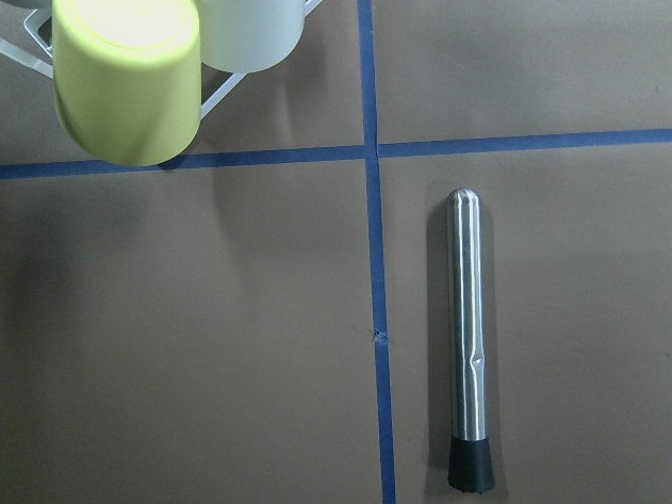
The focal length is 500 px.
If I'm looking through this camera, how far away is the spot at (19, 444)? 36.1 centimetres.
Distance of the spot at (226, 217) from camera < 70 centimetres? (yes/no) yes
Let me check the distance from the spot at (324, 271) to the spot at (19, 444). Best guess: 25.8 centimetres.
